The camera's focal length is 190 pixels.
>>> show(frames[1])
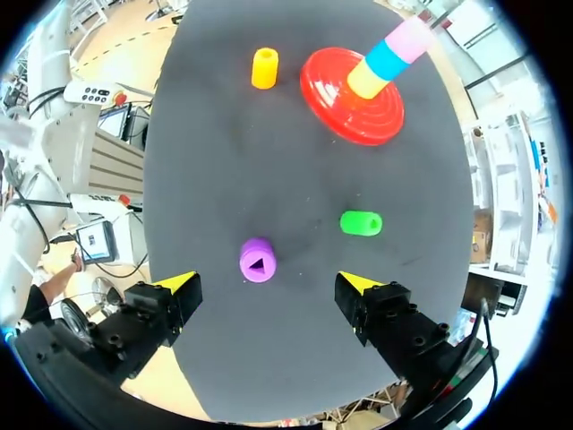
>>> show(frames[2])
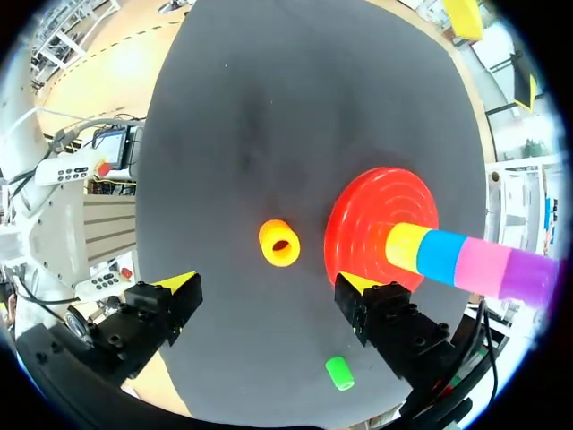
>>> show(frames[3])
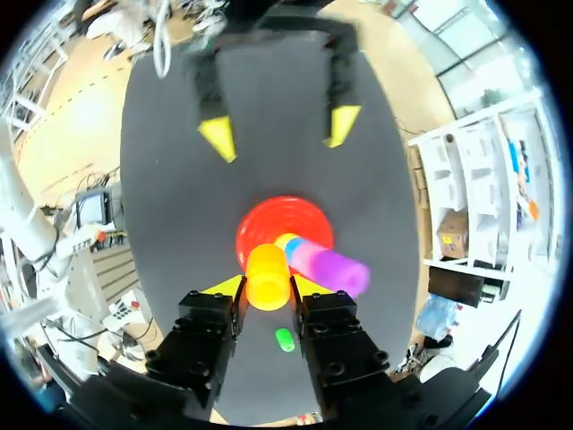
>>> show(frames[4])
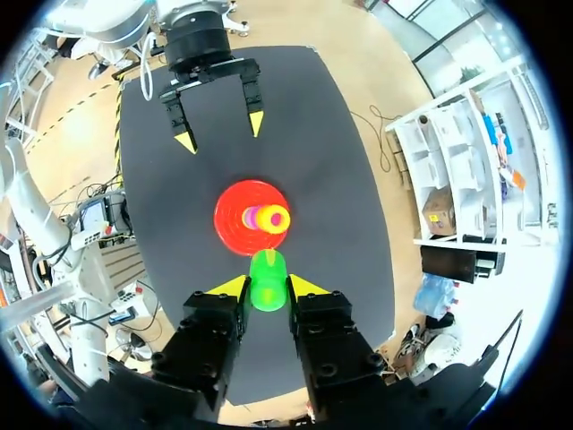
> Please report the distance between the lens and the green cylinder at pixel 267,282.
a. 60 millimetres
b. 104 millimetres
b
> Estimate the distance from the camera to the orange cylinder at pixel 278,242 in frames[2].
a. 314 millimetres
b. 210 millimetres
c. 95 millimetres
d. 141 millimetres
d
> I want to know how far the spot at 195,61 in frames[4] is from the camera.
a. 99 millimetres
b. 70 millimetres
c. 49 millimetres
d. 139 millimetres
d
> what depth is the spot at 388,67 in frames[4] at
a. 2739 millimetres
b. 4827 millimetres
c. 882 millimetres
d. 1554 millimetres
d
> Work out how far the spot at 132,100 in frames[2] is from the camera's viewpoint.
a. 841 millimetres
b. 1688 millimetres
a
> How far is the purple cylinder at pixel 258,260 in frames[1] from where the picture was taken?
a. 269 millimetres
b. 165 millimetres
b
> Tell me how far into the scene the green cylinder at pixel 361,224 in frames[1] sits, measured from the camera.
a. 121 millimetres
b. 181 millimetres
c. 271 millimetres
b
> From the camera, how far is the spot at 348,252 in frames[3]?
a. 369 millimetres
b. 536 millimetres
a
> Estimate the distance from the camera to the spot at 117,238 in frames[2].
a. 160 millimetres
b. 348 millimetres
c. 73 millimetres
b
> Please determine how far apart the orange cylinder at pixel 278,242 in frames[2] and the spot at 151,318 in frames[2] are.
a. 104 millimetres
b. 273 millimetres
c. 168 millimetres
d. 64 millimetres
a
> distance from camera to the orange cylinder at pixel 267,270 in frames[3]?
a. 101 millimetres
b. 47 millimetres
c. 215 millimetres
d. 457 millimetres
a
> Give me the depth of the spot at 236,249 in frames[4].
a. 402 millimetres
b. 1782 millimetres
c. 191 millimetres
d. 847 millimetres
a
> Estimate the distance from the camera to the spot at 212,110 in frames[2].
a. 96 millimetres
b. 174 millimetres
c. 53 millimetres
b
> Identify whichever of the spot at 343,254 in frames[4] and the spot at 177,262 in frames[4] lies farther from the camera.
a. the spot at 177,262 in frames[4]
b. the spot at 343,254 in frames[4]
b
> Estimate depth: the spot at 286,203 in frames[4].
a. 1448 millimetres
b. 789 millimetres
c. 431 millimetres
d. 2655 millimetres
c
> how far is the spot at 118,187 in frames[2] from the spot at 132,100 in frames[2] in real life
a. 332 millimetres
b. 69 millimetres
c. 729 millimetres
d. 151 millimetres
c
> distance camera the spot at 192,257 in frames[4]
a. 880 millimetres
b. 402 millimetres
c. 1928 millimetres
b
